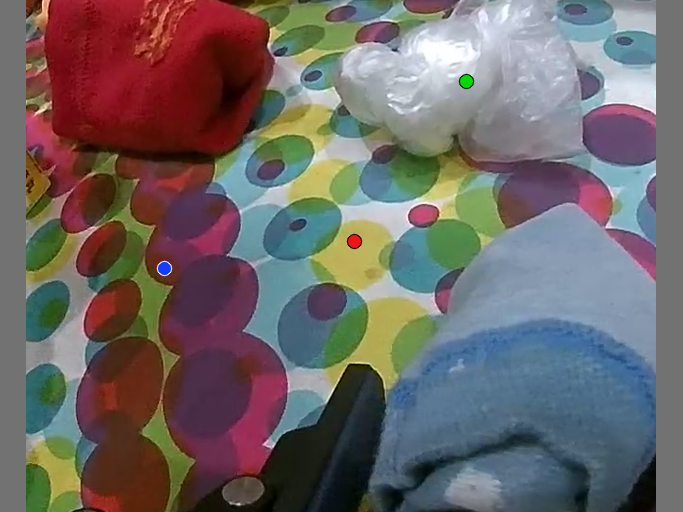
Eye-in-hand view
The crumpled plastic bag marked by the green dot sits 14.7 cm from the camera.
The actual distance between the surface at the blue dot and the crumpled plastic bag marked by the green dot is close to 11.0 cm.
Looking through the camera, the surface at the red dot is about 16.6 cm away.
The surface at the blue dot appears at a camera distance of 18.3 cm.
